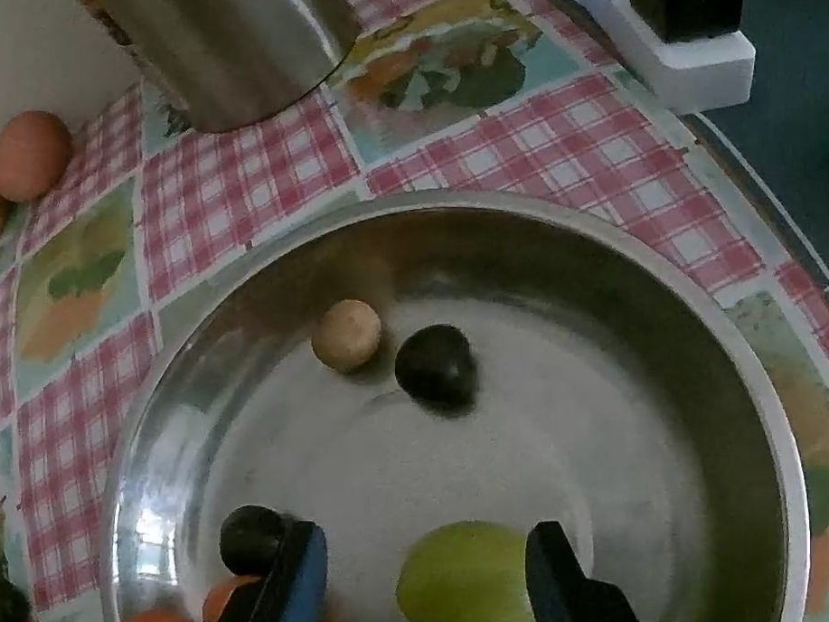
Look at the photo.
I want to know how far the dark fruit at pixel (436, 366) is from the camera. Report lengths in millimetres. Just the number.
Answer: 177
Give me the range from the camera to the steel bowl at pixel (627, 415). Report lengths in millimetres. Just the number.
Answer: 167
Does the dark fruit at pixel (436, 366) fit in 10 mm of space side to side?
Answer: No.
